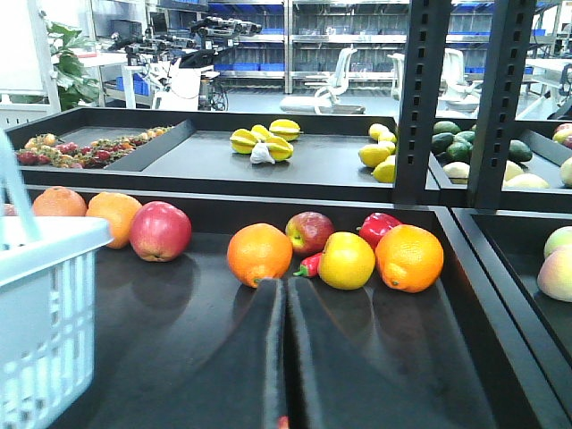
3D dist point (212, 184) to point (405, 410) (m): 0.850
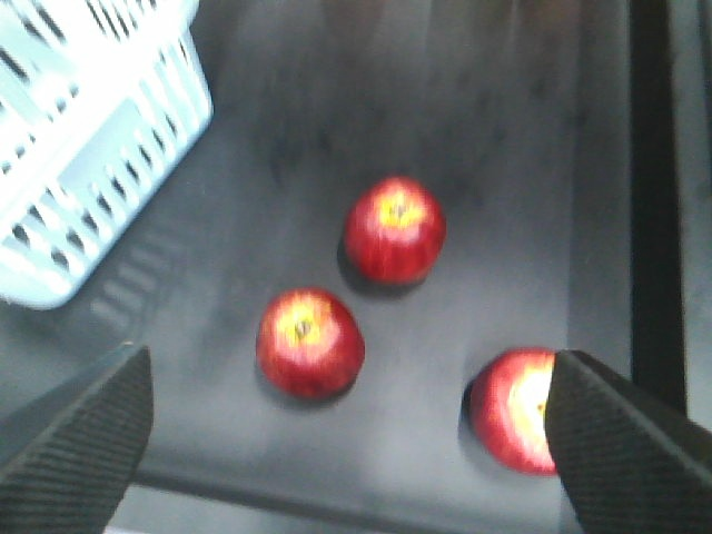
3D dist point (265, 403) to point (585, 150) (m): 0.331
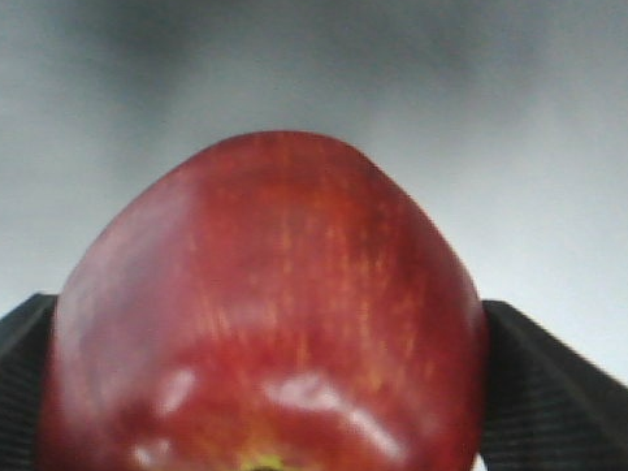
3D dist point (124, 457) to point (73, 199) (m): 0.200
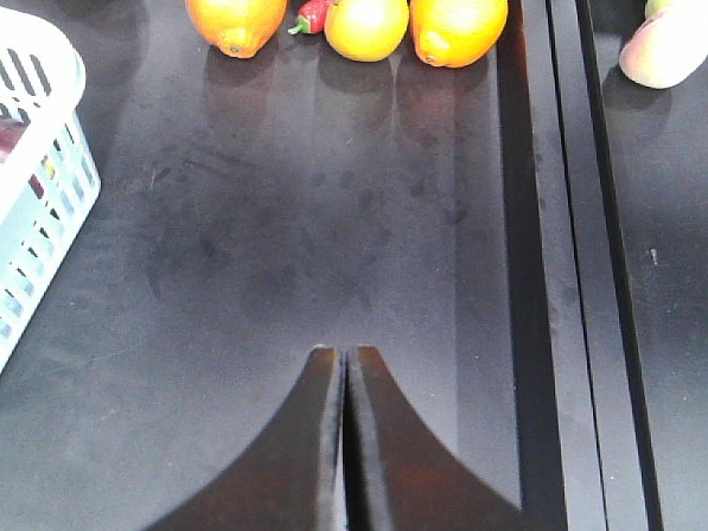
3D dist point (310, 229) to point (44, 43) (m): 0.235
